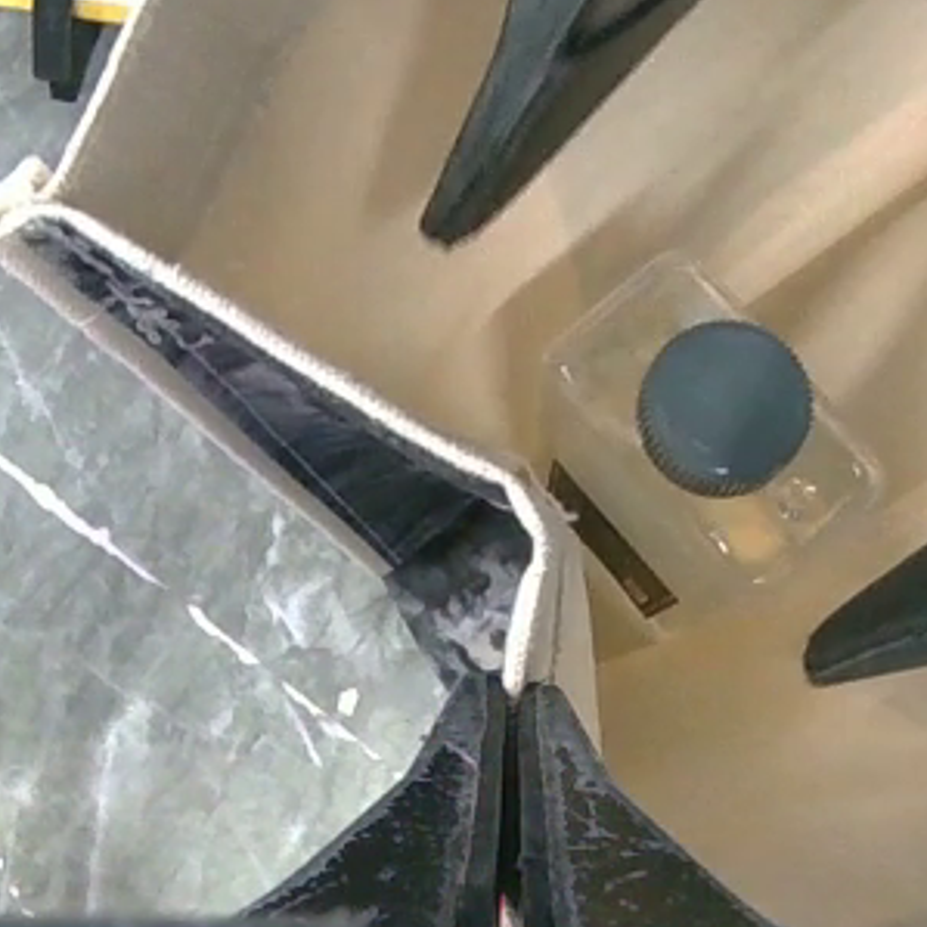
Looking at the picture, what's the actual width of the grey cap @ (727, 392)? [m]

About 0.04 metres.

